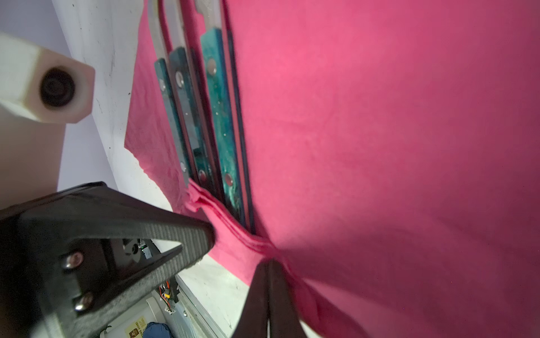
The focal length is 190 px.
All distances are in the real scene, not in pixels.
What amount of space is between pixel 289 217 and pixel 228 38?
6.9 centimetres

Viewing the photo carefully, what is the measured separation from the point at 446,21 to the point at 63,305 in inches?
6.51

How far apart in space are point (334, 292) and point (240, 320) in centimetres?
3.7

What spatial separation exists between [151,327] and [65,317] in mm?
630

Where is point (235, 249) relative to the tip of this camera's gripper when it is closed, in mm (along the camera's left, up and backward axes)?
(16, 7, -8)

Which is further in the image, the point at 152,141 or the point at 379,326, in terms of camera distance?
the point at 152,141

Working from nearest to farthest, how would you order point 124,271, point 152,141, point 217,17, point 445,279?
point 445,279 < point 217,17 < point 124,271 < point 152,141

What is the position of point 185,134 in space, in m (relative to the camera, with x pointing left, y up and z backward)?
(0.047, 0.016, -0.111)

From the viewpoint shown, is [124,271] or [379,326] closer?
[379,326]

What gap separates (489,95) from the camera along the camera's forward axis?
3.4 cm

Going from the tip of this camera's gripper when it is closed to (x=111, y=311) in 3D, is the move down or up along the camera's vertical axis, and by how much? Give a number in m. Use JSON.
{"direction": "down", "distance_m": 0.021}

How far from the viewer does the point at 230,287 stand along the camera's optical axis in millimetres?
152

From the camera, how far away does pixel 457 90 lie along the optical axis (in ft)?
0.12

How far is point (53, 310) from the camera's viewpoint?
0.09 metres

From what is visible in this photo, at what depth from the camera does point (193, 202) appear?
0.358ft

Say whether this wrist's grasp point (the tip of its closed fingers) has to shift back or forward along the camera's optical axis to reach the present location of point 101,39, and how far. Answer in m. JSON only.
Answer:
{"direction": "forward", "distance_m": 0.118}

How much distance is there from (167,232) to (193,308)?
0.25 metres

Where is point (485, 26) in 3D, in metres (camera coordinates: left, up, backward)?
(-0.037, 0.022, -0.032)

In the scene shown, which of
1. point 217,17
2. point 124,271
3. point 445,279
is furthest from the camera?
point 124,271

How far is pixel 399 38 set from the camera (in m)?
0.04

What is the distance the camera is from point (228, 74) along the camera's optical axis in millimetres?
74

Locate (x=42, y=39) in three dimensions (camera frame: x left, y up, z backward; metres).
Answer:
(0.501, 0.258, -0.422)

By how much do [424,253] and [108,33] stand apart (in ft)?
0.92

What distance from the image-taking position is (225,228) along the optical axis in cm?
10.0

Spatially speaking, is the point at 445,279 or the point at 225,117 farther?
the point at 225,117

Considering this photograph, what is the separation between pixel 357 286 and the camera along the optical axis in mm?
65

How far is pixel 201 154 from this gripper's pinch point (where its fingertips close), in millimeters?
64
